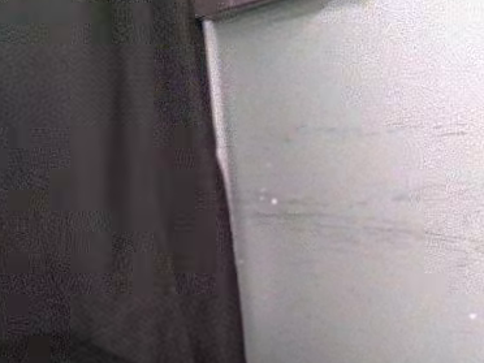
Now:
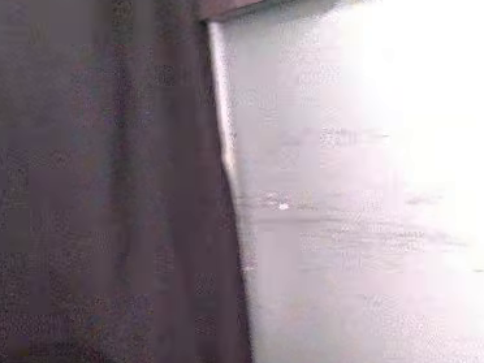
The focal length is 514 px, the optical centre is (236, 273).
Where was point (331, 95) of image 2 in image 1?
[320, 93]
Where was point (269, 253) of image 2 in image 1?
[261, 246]
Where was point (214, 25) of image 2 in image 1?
[208, 23]
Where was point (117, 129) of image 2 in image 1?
[113, 125]
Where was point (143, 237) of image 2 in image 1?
[138, 230]
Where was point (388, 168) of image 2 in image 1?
[375, 164]
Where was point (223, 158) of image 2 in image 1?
[216, 153]
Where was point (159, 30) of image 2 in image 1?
[154, 28]
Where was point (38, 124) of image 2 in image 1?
[36, 120]
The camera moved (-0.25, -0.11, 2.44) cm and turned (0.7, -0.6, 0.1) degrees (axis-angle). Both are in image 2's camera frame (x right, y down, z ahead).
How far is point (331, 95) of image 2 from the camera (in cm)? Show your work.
Same point in image 1: (320, 93)
Lens distortion: small
Without the rotation = (320, 93) rotated by (-0.7, 0.6, -0.1) degrees = (325, 100)
Shift in x = 325 - 331 = -6 px, too small to triangulate
Estimated depth: about 69.2 cm
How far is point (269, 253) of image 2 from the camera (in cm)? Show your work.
Same point in image 1: (261, 246)
Lens distortion: small
Without the rotation = (261, 246) rotated by (-0.7, 0.6, -0.1) degrees = (266, 252)
Shift in x = 266 - 269 = -3 px, too small to triangulate
Estimated depth: about 85.1 cm
